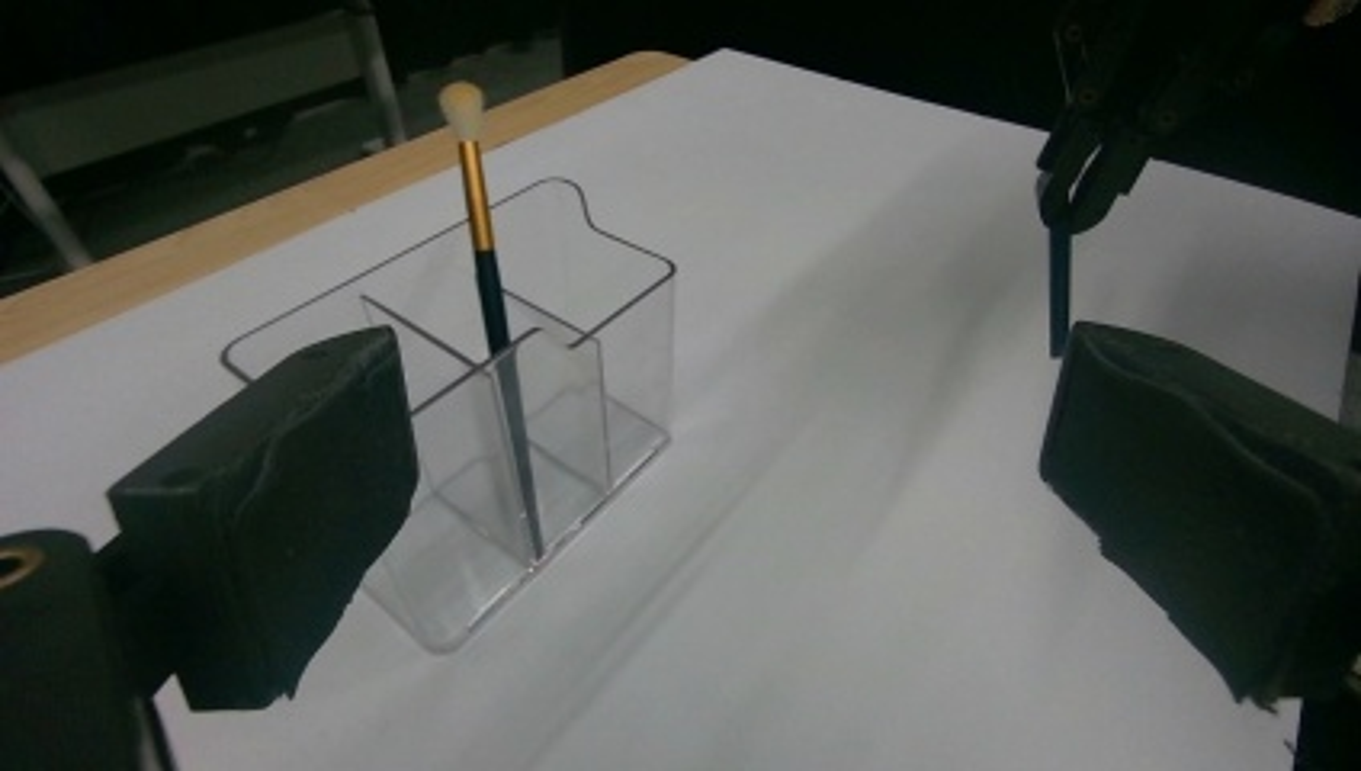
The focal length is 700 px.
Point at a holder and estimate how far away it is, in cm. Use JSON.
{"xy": [553, 409], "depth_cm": 21.5}
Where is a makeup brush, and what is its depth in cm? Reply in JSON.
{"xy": [460, 97], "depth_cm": 22.1}
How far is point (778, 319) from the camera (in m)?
0.36
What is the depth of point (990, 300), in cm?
37.8
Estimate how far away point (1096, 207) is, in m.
0.26
